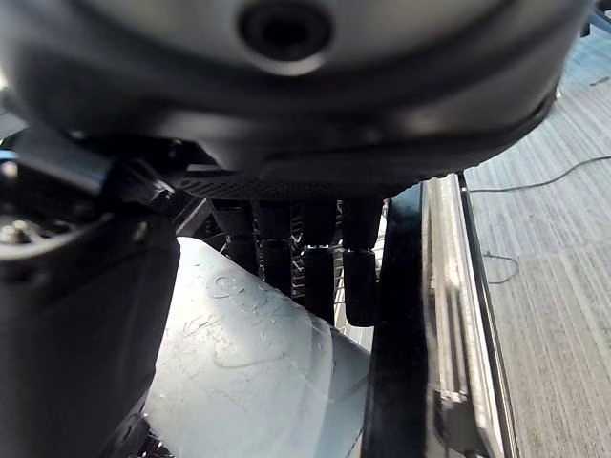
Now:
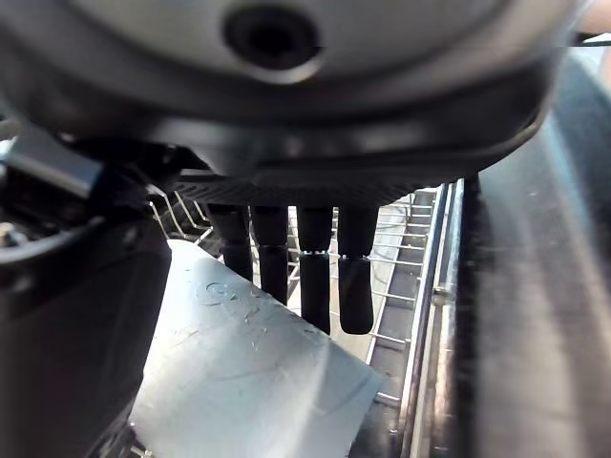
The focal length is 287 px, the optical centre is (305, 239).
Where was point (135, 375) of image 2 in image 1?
on the gripper
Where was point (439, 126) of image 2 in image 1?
on the gripper
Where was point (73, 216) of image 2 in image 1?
on the gripper
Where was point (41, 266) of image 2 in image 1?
on the gripper
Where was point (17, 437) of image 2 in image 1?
on the gripper
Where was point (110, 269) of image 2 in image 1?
on the gripper
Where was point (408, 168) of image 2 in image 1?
on the gripper
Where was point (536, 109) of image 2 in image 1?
on the gripper
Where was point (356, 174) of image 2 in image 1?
on the gripper
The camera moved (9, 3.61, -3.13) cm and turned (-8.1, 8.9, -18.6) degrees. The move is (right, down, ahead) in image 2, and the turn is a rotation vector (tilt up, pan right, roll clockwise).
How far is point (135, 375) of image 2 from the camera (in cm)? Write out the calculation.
Match in image 1: it moves with the camera, so can't triangulate
Estimated depth ≈ 7.0 cm
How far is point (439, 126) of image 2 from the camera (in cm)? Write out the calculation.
Match in image 1: it moves with the camera, so can't triangulate
Estimated depth ≈ 5.3 cm
